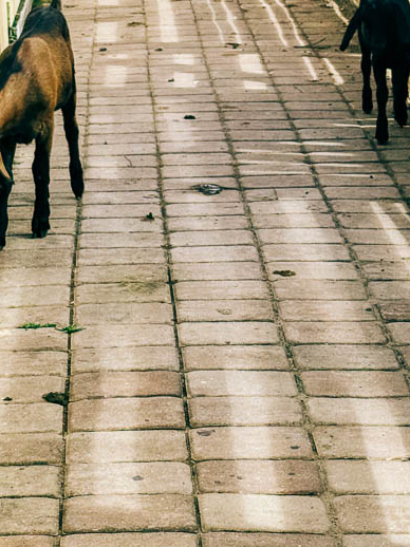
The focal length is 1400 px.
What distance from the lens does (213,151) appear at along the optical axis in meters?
6.81

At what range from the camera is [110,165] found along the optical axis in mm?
6635

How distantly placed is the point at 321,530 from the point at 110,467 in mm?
655

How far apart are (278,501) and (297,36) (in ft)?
20.3

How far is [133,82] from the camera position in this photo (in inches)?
323

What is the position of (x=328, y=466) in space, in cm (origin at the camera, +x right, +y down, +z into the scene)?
(34, 53, 382)

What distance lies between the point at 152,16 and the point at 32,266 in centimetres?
511

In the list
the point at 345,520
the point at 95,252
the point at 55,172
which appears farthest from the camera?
the point at 55,172

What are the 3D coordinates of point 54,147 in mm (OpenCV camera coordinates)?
(-748, -627, 6982)

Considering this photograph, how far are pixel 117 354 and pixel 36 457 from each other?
0.74m

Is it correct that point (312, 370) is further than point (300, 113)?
No

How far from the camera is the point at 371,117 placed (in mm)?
7356

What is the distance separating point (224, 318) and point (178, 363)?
1.33 ft

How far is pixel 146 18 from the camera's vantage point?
10.1 m

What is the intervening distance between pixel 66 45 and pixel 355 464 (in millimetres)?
2814

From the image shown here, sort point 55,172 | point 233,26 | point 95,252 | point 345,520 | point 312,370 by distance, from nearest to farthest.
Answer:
point 345,520
point 312,370
point 95,252
point 55,172
point 233,26

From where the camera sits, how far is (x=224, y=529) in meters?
3.50

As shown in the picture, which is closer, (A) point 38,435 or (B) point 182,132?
(A) point 38,435

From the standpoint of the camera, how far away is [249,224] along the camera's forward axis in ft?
18.9

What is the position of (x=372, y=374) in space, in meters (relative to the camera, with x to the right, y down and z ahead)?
(0.53, 0.32, 4.38)

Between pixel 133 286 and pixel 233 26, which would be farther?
pixel 233 26

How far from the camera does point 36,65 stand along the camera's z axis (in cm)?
552

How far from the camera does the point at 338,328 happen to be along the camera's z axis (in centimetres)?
472
